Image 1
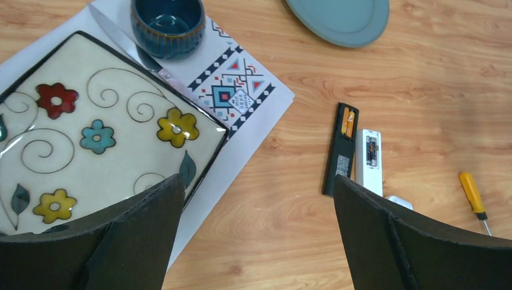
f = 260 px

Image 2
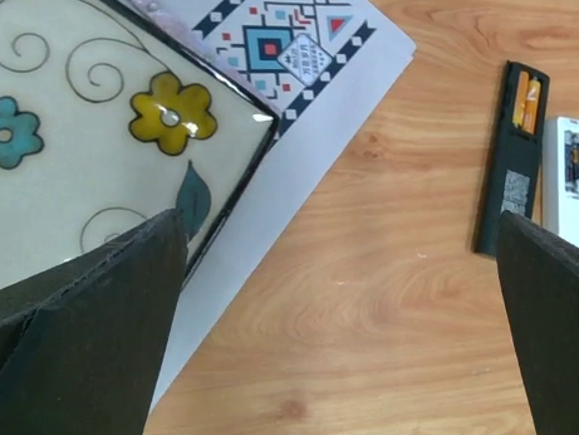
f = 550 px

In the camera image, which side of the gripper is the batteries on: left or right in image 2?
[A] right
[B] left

A

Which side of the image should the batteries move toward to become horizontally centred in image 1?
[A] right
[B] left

B

